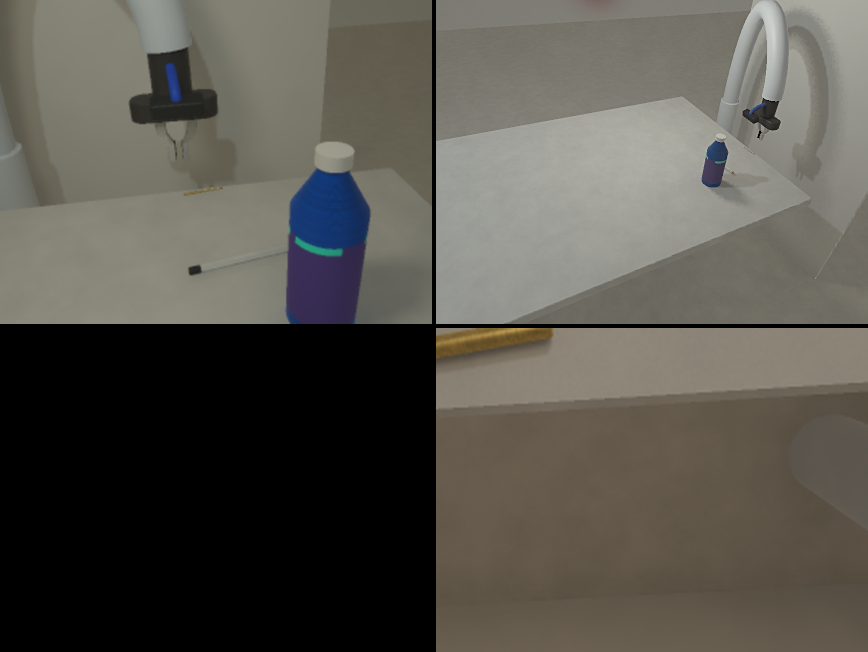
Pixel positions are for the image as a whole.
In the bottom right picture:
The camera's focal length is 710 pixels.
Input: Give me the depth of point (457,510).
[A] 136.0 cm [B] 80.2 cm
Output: [B] 80.2 cm
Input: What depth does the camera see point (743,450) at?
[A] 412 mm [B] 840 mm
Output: [B] 840 mm
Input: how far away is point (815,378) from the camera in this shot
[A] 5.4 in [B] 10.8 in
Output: [A] 5.4 in
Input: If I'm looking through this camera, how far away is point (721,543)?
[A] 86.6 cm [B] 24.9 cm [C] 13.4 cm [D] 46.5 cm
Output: [A] 86.6 cm
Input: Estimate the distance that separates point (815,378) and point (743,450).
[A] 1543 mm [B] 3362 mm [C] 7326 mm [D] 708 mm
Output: [D] 708 mm
